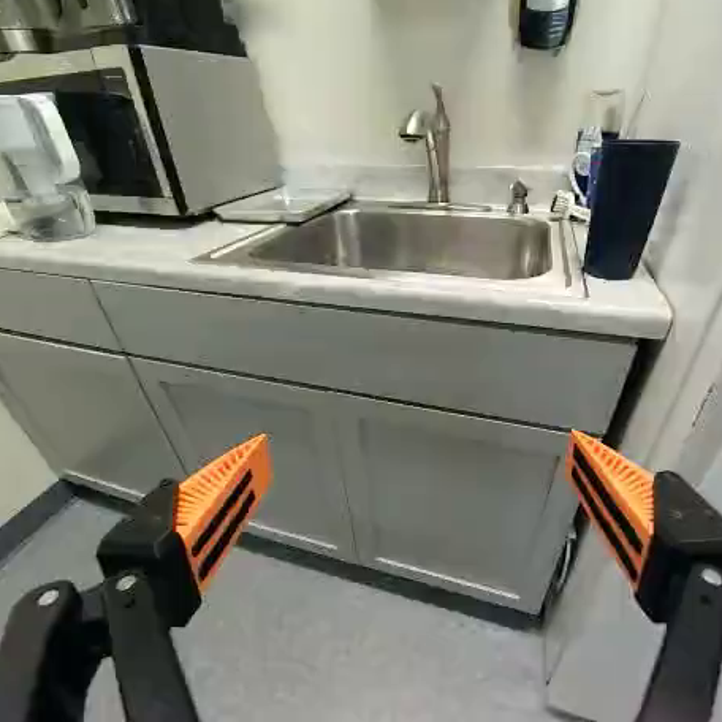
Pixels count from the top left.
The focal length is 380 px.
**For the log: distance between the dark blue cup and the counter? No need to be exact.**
~800 mm

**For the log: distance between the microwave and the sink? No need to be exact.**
~571 mm

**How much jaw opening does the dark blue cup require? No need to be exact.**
About 77 mm across.

